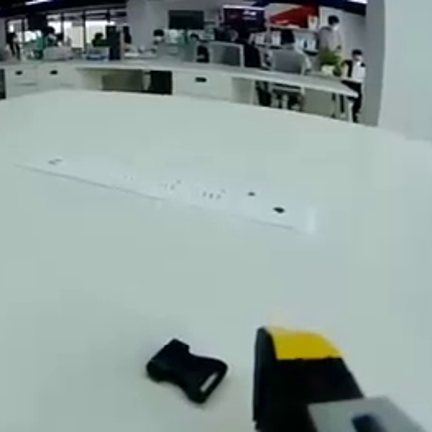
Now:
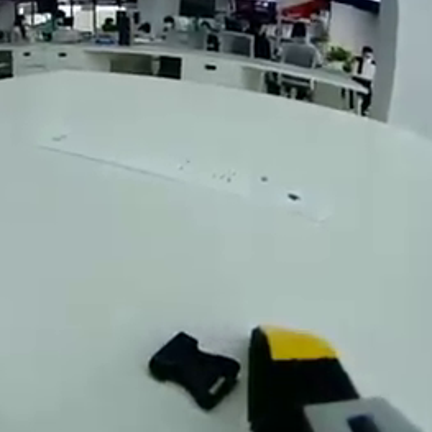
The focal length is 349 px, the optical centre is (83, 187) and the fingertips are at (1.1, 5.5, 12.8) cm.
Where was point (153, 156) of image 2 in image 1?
[146, 176]
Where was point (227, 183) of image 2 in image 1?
[216, 200]
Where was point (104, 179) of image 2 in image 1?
[94, 199]
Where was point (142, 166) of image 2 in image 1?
[135, 186]
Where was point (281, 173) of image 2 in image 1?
[269, 186]
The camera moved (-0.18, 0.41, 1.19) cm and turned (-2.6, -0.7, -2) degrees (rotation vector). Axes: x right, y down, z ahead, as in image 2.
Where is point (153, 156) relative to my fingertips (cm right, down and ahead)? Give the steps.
In image 1: (146, 176)
Lens distortion: small
Corrected for the turn = (146, 176) rotated by (2.6, 0.7, 2) degrees = (151, 162)
Shift in y = 162 - 156 = 6 px, too small to triangulate
Estimated depth ≈ 31.4 cm
Right of the camera = (x - centre x) · depth / focal length = (153 - 83) · 31.4 / 349 = 6.3 cm
Down from the camera = (y - centre y) · depth / focal length = (156 - 187) · 31.4 / 349 = -2.8 cm
Offset = (right, down, depth) - fingertips = (6.3, -2.8, 31.4) - (1.1, 5.5, 12.8) = (5.2, -8.3, 18.6) cm
Would the fingertips close on that exact spot? no
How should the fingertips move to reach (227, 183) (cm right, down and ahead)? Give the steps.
In image 1: (216, 200)
Lens distortion: too large to triangulate
Estimated depth ≈ 26.1 cm
Right of the camera ≈ 11.5 cm
Down from the camera ≈ -0.4 cm
Offset = (right, down, depth) - fingertips = (11.5, -0.4, 26.1) - (1.1, 5.5, 12.8) = (10.4, -5.9, 13.3) cm
Would the fingertips close on that exact spot? no
